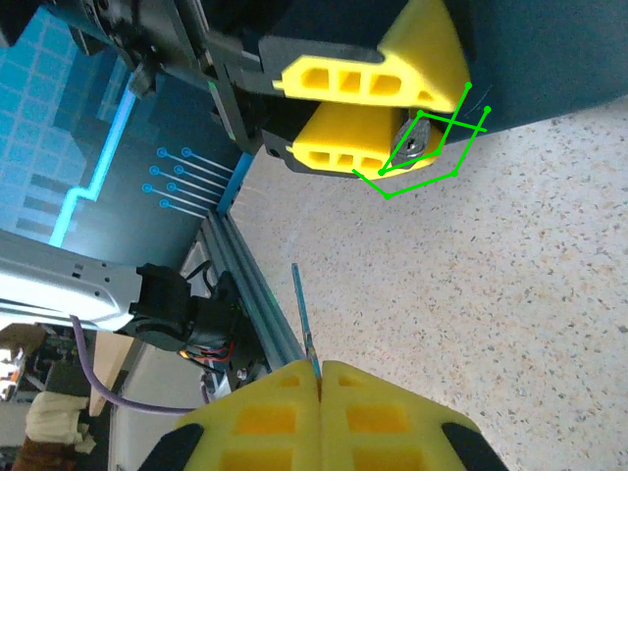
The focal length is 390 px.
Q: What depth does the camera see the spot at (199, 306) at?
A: 48.1 centimeters
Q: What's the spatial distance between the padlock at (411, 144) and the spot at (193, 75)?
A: 9.3 centimeters
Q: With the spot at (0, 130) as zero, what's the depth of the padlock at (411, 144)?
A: -44.4 centimeters
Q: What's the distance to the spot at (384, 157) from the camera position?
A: 16.2 centimeters
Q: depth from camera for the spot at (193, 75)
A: 15.7 centimeters
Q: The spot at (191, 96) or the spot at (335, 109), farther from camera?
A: The spot at (191, 96)
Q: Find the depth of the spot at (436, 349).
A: 27.3 centimeters
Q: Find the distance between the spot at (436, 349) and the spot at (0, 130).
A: 70.3 centimeters
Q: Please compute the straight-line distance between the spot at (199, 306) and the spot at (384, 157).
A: 38.2 centimeters
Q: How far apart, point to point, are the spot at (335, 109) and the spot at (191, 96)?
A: 59.2 centimeters
